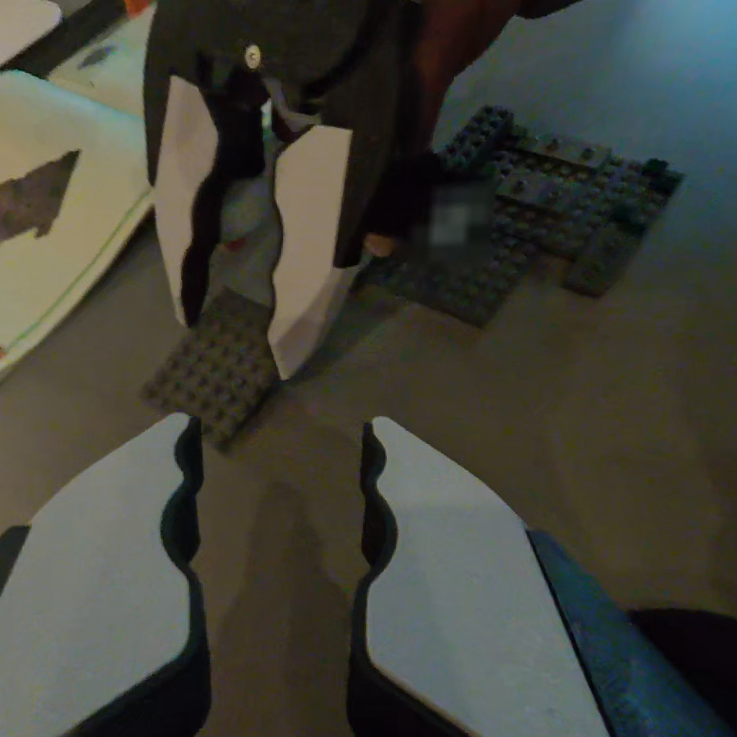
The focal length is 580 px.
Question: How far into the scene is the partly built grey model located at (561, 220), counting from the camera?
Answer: Somewhere near 0.284m.

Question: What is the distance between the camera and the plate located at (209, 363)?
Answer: I'd say 0.246m.

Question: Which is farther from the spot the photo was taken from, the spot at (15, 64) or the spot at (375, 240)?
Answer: My answer is the spot at (15, 64).

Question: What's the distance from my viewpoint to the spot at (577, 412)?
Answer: Roughly 0.227m.

